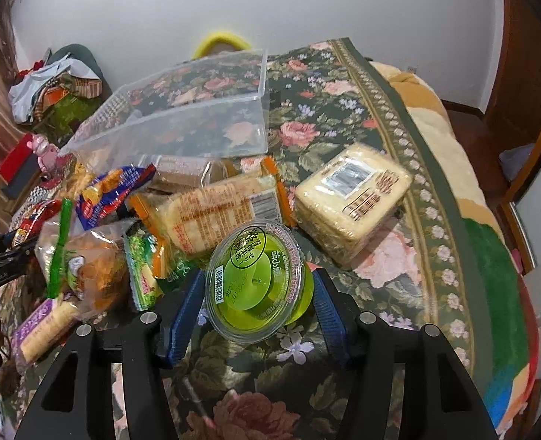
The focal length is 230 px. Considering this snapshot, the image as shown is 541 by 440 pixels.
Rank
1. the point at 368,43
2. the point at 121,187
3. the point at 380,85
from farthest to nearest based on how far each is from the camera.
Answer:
the point at 368,43 > the point at 380,85 > the point at 121,187

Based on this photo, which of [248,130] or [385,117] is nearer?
[248,130]

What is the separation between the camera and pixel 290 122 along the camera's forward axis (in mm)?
263

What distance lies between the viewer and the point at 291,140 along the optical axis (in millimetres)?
239

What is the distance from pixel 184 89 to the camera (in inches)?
11.83

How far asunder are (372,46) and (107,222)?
63.39 inches

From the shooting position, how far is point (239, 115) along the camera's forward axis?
0.619ft

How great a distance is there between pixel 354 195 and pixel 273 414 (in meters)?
0.13

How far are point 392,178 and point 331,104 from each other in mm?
190

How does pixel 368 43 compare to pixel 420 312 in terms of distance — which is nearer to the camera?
pixel 420 312

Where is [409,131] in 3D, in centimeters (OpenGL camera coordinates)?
(15.9, 9.8, -21.2)

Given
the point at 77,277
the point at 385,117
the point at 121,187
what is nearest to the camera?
the point at 77,277

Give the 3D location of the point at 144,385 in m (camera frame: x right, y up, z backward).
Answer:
(-0.032, -0.044, -0.042)

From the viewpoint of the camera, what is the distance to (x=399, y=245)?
0.468 feet

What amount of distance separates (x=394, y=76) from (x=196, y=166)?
0.36 metres

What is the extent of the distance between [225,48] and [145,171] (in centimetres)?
134.3

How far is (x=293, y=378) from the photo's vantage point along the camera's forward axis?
0.09 metres

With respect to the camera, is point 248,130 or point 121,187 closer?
point 121,187

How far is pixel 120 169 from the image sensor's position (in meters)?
0.16

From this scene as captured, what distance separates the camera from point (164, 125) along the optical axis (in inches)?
7.60

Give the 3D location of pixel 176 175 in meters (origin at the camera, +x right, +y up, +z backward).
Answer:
(-0.077, 0.037, -0.176)

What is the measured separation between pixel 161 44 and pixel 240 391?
161.7 centimetres

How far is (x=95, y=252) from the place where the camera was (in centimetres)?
10.8
